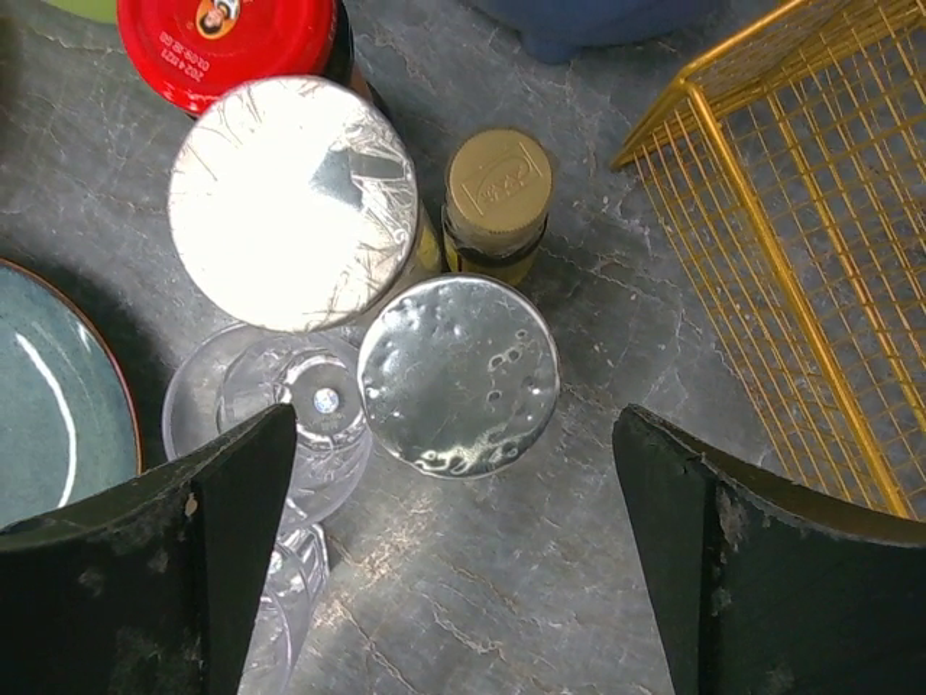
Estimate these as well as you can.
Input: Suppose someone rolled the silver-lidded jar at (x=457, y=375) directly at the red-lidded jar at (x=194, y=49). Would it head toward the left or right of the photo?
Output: left
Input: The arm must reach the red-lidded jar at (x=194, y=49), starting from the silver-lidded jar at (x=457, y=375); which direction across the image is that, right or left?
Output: left
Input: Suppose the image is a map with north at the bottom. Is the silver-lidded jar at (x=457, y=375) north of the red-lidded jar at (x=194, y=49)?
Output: yes
